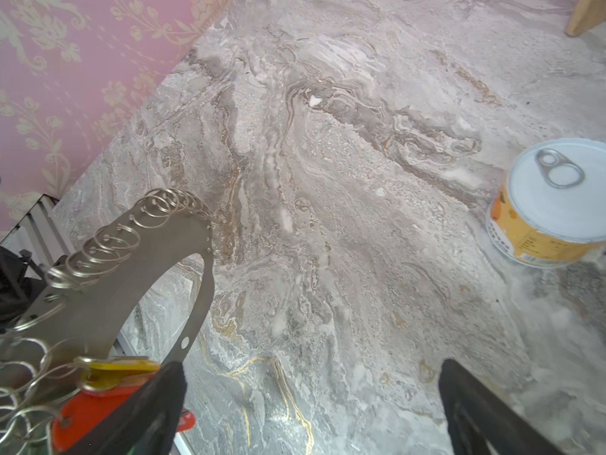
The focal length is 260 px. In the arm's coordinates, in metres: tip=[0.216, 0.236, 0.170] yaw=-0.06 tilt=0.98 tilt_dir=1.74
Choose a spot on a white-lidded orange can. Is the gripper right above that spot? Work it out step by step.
White-lidded orange can: pixel (574, 199)
Going straight down, the gripper lands at: (366, 371)
Offset right in the image ≈ 0.157 m
Offset up in the image ≈ 0.096 m
Image right, in the arm's axes = (cos(yaw), sin(yaw)) = (cos(-0.06), sin(-0.06)) = (0.998, -0.060)
Image up, in the arm's axes = (-sin(yaw), cos(yaw)) = (0.060, 0.998)
Move = offset right * image right + offset up * image up = 0.157 * (0.998, -0.060) + 0.096 * (0.060, 0.998) = (0.162, 0.086) m
Target = tip + move = (0.216, 0.236) + (0.162, 0.086) = (0.378, 0.322) m
Length of the move = sqrt(0.162^2 + 0.086^2) = 0.183 m
Lined up (within 0.02 m)? 0.183 >= 0.02, so no
